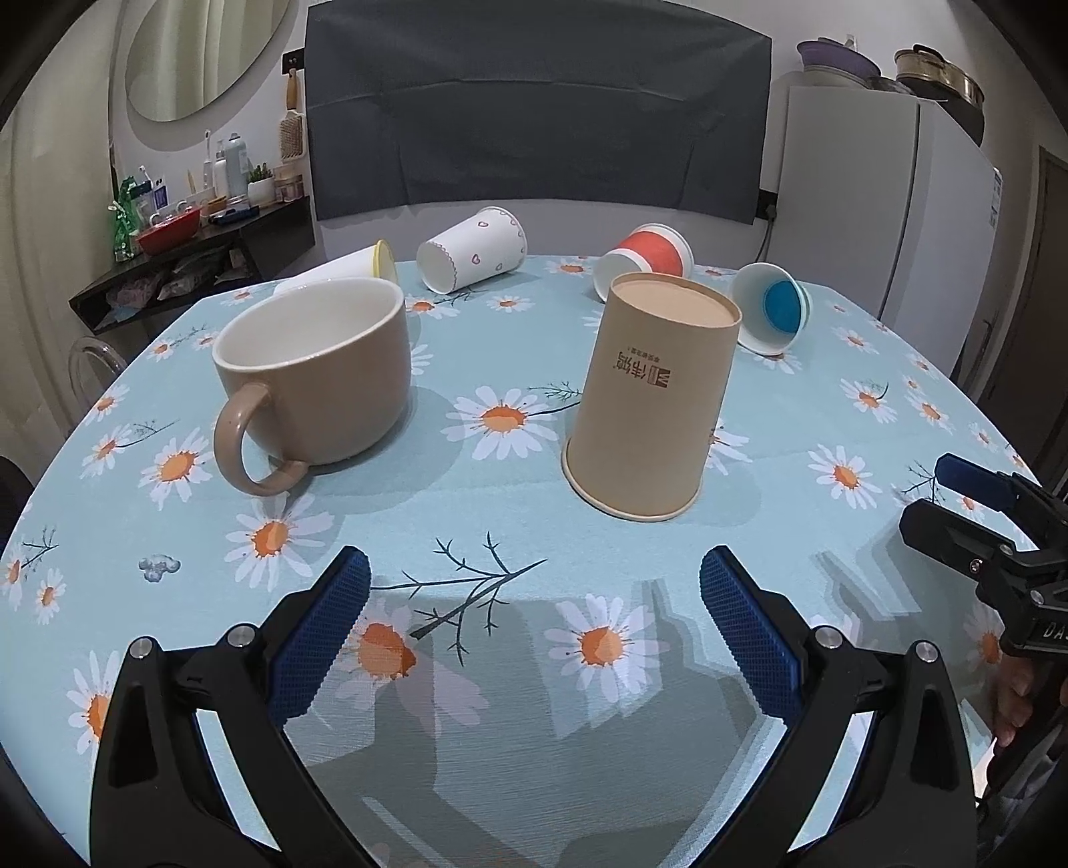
If a laser dot intended for the brown cup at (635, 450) fell on the beige ceramic mug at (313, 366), would the dot be off to the left or right of where it should be? Format: JSON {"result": "left"}
Is the x-value of the brown cup larger than that of the beige ceramic mug in the image? Format: JSON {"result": "yes"}
